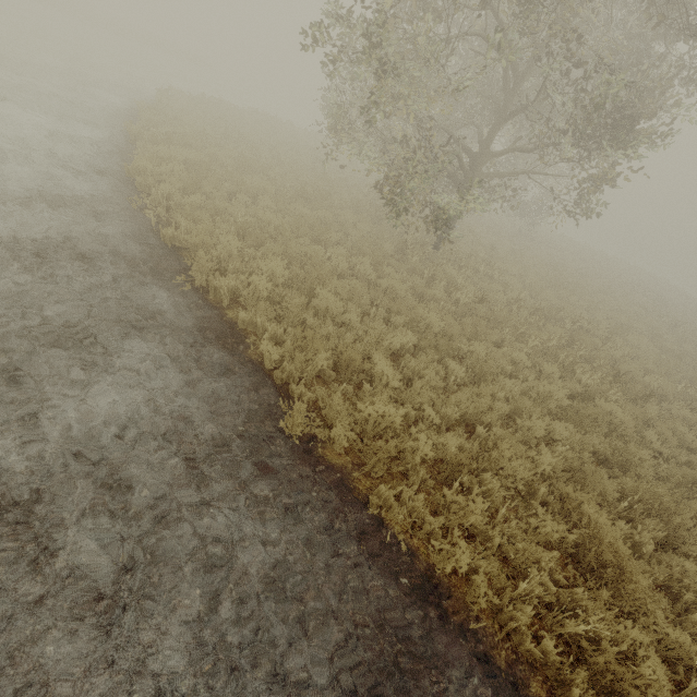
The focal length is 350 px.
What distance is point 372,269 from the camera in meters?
9.54

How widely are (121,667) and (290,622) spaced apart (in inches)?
49.5

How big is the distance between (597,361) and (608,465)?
11.7ft

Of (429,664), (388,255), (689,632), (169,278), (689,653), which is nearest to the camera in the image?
(429,664)

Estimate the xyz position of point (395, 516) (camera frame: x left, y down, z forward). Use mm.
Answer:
(-551, 1966, 4088)

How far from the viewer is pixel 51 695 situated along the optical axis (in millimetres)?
2310

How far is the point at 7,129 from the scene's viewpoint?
8996mm

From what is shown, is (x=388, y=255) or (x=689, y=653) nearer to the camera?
(x=689, y=653)

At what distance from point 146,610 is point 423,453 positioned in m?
3.23

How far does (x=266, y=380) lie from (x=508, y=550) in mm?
3793

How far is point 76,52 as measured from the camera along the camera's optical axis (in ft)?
71.2

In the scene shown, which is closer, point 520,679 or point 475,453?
point 520,679

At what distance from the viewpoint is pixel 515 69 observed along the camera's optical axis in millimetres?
10288

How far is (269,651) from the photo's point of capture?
2864 mm

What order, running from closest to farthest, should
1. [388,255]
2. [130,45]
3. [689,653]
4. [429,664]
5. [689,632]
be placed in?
[429,664] < [689,653] < [689,632] < [388,255] < [130,45]

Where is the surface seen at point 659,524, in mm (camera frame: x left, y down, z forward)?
(-4695, 2649, 5272)

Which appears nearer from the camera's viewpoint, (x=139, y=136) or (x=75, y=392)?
(x=75, y=392)

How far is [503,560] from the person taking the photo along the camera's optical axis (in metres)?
4.23

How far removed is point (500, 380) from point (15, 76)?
1966 cm

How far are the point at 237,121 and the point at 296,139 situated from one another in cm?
380

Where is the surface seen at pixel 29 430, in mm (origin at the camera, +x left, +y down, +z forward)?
(3215, 825, 3521)

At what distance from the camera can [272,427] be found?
457 centimetres
